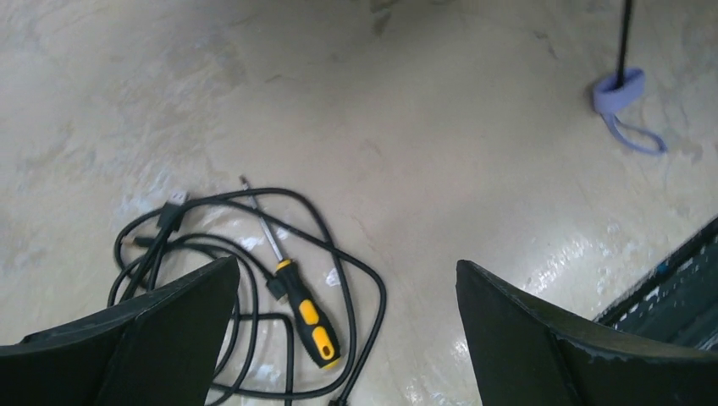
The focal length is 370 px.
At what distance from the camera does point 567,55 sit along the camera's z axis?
39.5 cm

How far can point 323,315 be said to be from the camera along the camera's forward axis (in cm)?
33.2

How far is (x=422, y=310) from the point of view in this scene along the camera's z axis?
1.144ft

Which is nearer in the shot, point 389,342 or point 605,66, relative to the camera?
point 389,342

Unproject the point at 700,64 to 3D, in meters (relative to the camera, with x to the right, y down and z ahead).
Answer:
(0.364, -0.151, 0.392)

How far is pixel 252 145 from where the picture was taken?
0.38 metres

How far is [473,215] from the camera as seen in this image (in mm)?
364

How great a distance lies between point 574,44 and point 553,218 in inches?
7.76

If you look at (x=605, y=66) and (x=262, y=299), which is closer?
(x=262, y=299)

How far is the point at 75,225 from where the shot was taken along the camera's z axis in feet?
1.20

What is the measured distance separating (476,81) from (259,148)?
0.788ft

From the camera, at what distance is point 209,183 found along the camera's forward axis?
371 millimetres

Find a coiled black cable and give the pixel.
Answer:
[212, 254]

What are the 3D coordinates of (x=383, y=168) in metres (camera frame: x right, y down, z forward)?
(0.021, -0.036, 0.373)

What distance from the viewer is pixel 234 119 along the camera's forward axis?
0.38 meters

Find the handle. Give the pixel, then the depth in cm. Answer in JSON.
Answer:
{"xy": [618, 89], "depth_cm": 35.7}

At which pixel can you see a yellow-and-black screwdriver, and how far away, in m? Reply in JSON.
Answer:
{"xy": [305, 313], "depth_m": 0.323}

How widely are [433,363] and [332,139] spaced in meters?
0.24

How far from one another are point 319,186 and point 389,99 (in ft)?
0.39
